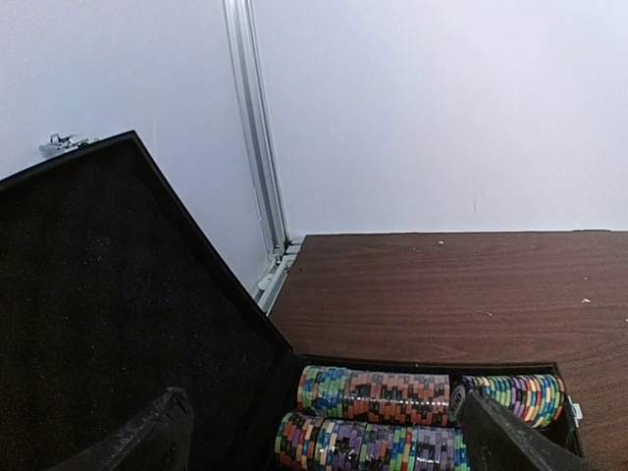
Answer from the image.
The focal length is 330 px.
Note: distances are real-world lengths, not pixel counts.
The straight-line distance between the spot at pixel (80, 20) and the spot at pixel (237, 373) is 29 centimetres.
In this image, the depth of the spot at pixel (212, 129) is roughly 37 centimetres.
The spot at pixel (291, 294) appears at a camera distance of 38 centimetres.
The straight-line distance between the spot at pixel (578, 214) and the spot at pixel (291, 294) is 46 centimetres.
